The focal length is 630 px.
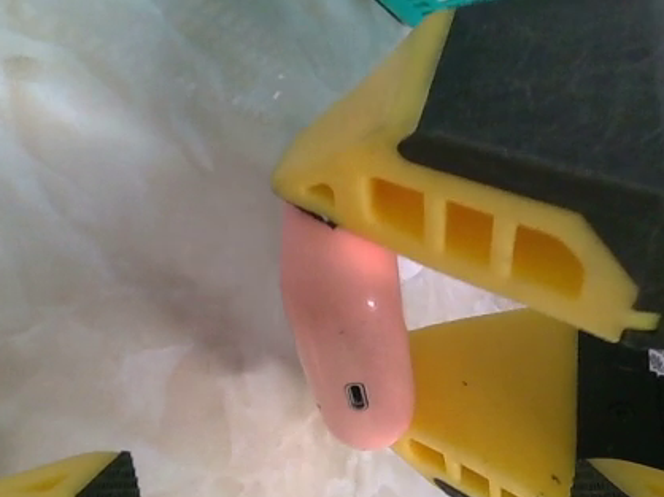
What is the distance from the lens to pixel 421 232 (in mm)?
93

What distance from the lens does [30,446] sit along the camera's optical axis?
105 mm

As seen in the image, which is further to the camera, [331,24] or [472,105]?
[331,24]

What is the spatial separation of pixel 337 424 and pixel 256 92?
11.4 cm

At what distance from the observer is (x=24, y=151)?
4.71 inches

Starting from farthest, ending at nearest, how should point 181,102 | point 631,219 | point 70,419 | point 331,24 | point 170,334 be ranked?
point 331,24 > point 181,102 > point 170,334 > point 70,419 > point 631,219

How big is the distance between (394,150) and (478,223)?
0.052 feet

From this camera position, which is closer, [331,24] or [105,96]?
[105,96]

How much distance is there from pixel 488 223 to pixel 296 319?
0.042m

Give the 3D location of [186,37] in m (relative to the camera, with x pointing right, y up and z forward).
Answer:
(-0.040, 0.058, 0.175)

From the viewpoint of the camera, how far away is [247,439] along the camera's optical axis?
15.0 centimetres

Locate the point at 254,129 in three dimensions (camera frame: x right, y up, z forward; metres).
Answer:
(-0.023, 0.036, 0.192)

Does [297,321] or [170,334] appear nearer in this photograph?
[297,321]

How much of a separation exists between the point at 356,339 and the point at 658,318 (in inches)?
2.01

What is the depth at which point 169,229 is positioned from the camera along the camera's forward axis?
14.8 cm

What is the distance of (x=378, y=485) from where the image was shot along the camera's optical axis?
0.645 ft

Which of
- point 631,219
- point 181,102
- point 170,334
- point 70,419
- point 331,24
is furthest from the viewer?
point 331,24

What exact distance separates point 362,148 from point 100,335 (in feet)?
0.224

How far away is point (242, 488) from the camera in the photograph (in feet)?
0.474

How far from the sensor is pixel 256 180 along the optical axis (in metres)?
0.185

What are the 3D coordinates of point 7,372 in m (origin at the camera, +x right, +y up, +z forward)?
(-0.054, -0.021, 0.105)

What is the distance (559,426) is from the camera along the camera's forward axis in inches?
5.51

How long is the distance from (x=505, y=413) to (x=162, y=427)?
0.252 ft
